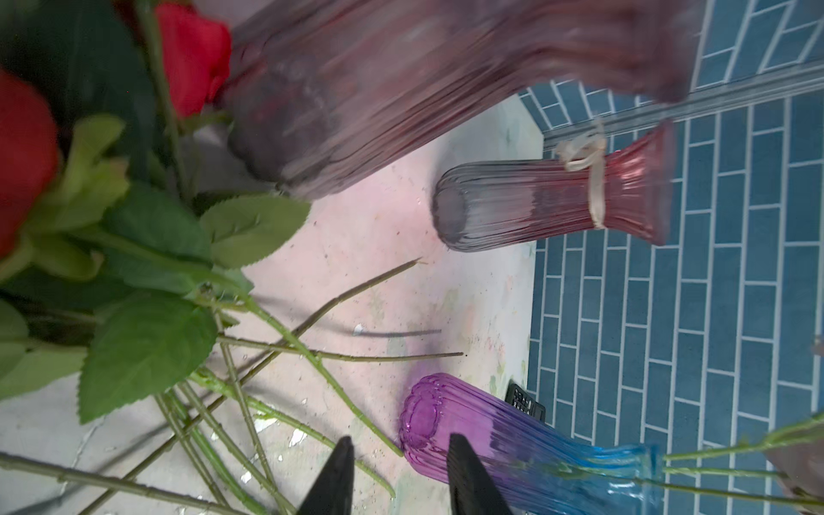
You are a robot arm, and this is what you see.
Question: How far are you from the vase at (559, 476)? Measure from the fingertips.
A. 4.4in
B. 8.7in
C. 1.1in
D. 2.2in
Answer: B

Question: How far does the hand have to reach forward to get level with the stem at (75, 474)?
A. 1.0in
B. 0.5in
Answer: A

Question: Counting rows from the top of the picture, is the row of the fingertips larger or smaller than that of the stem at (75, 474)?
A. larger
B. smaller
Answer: B

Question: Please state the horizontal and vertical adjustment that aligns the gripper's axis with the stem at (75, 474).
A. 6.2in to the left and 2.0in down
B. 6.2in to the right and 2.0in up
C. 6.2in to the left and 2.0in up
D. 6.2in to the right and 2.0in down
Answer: A

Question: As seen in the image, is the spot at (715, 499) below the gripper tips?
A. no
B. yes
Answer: B

